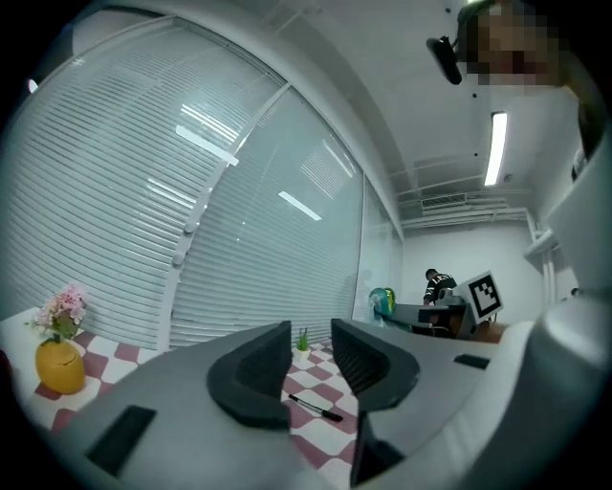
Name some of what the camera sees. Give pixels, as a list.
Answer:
- black pen [313,409]

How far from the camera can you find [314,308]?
0.76 m

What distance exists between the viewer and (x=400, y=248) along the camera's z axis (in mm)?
2607

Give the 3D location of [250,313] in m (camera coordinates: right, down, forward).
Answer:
(-0.224, 0.256, 0.505)

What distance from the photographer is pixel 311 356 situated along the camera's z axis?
0.54 m

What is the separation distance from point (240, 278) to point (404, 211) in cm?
350.8

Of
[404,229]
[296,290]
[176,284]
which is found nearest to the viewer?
[176,284]

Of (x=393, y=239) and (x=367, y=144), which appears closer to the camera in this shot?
(x=367, y=144)

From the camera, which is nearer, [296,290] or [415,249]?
[296,290]

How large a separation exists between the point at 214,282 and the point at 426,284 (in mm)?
3308

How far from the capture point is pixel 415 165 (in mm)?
2022

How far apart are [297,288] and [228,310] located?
33.4cm

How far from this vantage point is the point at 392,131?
5.337 ft

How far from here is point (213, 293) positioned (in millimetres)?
420

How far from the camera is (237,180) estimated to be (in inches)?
19.72

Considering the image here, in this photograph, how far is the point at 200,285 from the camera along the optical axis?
0.39 m

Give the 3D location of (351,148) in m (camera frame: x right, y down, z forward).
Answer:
(0.418, -0.958, 1.224)

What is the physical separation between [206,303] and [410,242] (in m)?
3.57
